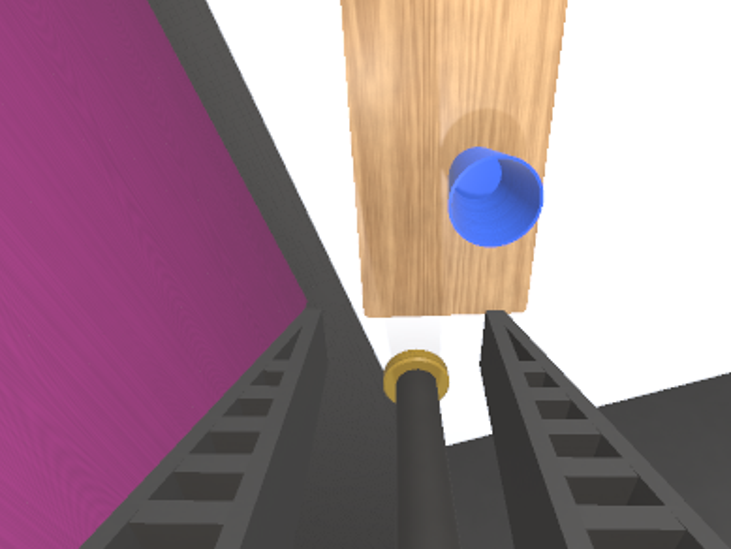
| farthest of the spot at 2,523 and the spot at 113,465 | spot at 113,465 |
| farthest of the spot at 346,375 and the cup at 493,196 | spot at 346,375 |
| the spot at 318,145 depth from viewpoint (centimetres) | 45 |
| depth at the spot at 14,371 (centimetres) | 47 |
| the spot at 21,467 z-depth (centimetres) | 45 |
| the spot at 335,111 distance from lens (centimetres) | 44 |
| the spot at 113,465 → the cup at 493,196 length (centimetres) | 55 |
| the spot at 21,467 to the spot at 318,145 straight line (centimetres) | 43 |
